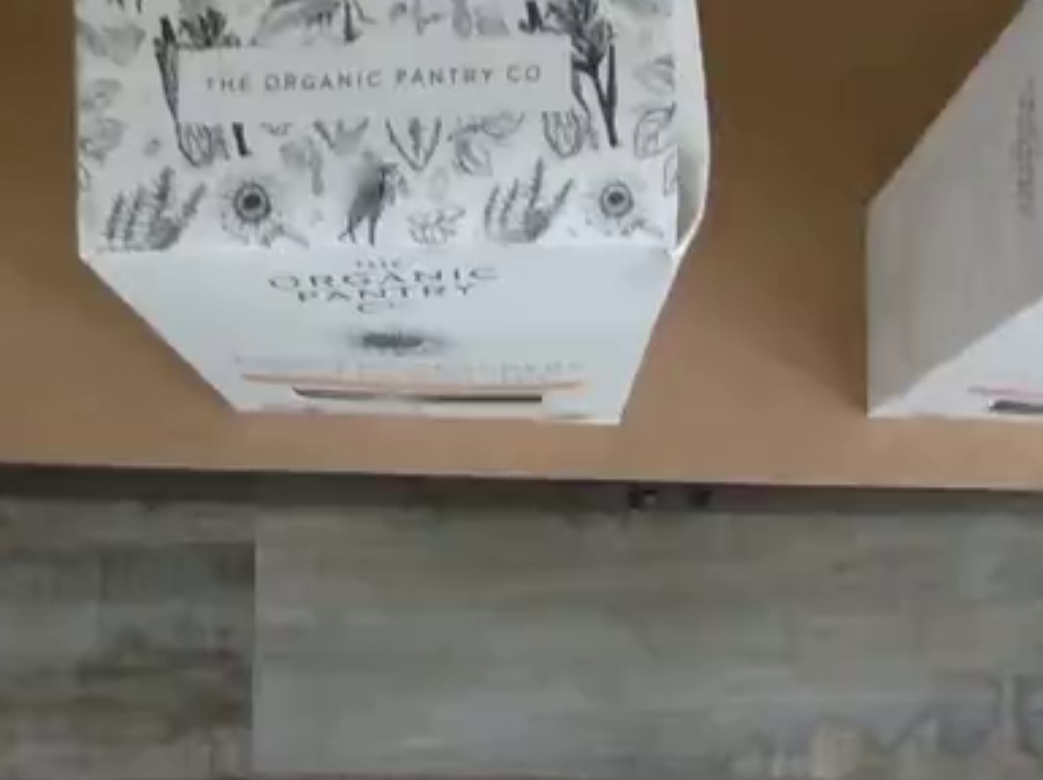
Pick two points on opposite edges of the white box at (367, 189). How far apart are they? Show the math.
Actual span: about 12.2 cm
Endpoints: (79, 189), (705, 189)
Span in the image = 705 - 79 = 626 px
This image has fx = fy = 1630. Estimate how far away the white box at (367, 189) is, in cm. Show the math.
Depth = focal length * actual span / span in the image = 1630 * 12.2 / 626 = 31.8 cm
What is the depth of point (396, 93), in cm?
31.4
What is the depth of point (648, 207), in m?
0.315
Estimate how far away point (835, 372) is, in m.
0.496
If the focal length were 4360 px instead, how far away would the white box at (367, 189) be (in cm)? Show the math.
Depth = focal length * actual span / span in the image = 4360 * 12.2 / 626 = 85.0 cm
